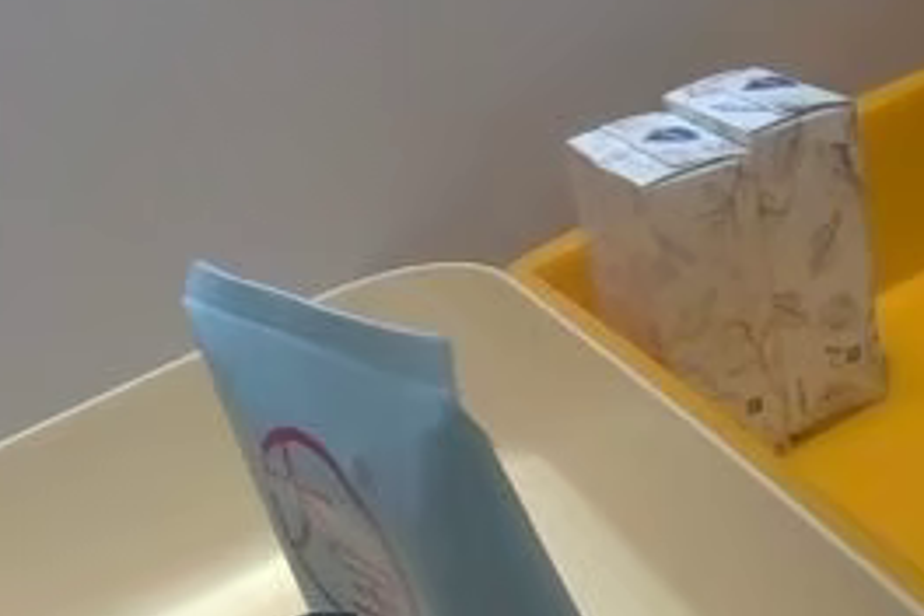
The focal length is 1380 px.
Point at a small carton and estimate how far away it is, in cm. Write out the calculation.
Position in the image: (796, 127)
Opposite edges: (748, 71), (867, 400)
Size in pixels = √((867 − 748)² + (400 − 71)²) = 350 px
Physical size ≈ 10.8 cm
Depth = focal length × physical size / size in pixels = 1380 × 10.8 / 350 = 42.6 cm
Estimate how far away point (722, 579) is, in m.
0.332
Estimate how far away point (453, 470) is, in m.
0.166
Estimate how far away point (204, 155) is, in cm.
42.2
